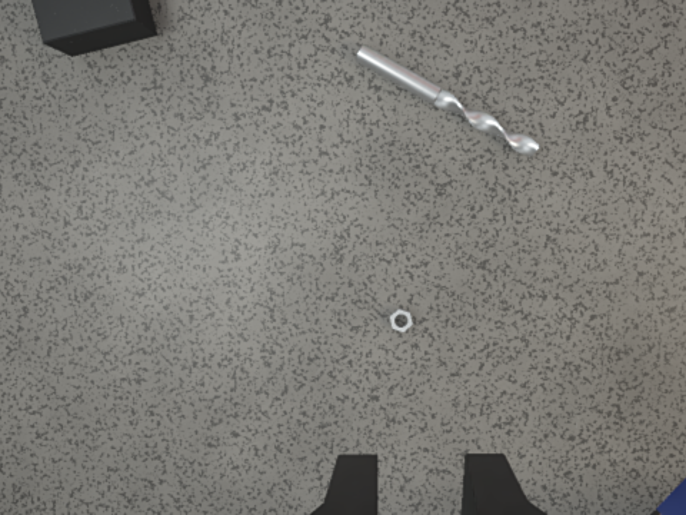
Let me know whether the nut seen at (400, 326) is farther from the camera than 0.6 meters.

no

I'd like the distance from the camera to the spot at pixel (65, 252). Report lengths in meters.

approx. 0.365 meters

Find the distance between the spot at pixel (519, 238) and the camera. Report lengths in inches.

approx. 13.1 inches

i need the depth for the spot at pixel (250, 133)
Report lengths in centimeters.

approx. 34.6 centimeters

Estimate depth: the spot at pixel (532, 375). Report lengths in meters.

approx. 0.340 meters

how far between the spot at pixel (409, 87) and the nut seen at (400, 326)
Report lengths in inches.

approx. 5.8 inches

